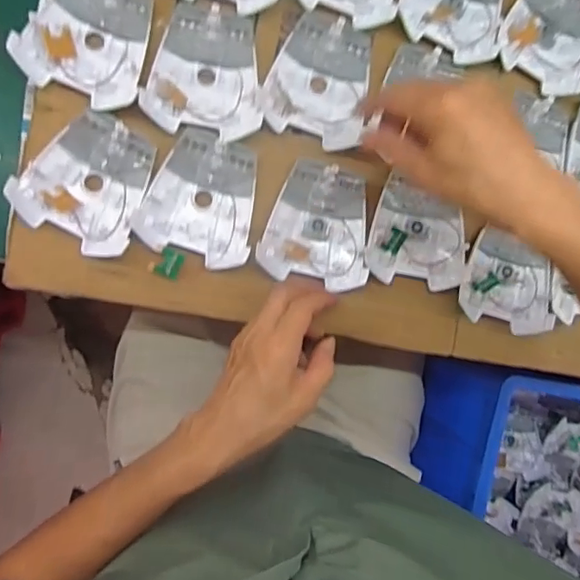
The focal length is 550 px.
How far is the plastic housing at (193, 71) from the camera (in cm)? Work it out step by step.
Endpoints: (224, 12), (225, 141)
Real size ≈ 11.2 cm
Size in the image = √((225 − 224)² + (141 − 12)²) = 129 px
Distance from the camera = focal length × real size ÷ size in the image = 550 × 11.2 ÷ 129 = 47.8 cm
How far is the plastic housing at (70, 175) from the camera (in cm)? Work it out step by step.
Endpoints: (8, 178), (129, 242)
Real size ≈ 11.6 cm
Size in the image = √((129 − 8)² + (242 − 178)²) = 137 px
Distance from the camera = focal length × real size ÷ size in the image = 550 × 11.6 ÷ 137 = 46.6 cm
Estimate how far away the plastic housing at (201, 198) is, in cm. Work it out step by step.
Endpoints: (199, 128), (157, 252)
Real size ≈ 11.5 cm
Size in the image = √((199 − 157)² + (252 − 128)²) = 131 px
Distance from the camera = focal length × real size ÷ size in the image = 550 × 11.5 ÷ 131 = 48.3 cm
